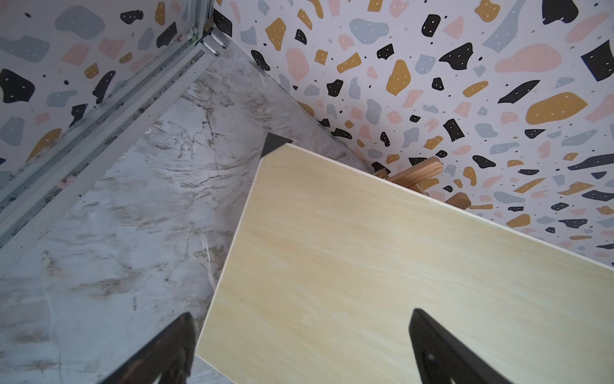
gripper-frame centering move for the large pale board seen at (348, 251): 0.048 meters to the right, then 0.066 meters down.
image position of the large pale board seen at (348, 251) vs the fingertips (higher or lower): Higher.
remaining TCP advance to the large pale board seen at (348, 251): 0.120 meters.
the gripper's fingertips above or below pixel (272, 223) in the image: Below.
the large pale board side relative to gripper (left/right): Right.
